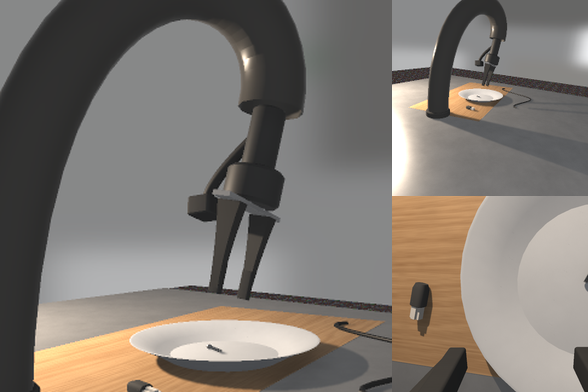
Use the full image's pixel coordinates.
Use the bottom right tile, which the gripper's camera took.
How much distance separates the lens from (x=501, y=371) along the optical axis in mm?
161

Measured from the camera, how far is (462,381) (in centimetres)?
20.6

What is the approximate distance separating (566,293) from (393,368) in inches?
9.07

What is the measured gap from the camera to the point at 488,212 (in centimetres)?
15.4

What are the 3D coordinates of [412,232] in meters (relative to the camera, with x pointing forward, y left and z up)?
(0.211, 0.086, 0.068)

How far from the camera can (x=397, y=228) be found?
0.218 meters

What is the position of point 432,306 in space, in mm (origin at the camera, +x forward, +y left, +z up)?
(211, 64, -14)

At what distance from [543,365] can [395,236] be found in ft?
0.705

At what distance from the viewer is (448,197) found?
190mm

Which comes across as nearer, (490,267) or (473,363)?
(490,267)

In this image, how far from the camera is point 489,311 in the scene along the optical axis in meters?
0.168

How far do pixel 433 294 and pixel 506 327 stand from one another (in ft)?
0.308

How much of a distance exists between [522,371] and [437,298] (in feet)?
0.394

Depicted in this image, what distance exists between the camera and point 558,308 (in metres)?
0.154

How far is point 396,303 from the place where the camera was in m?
0.230

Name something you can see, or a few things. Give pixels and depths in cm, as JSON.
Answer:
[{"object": "plate", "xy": [564, 312], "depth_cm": 15.3}, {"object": "plug", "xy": [419, 300], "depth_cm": 19.9}]
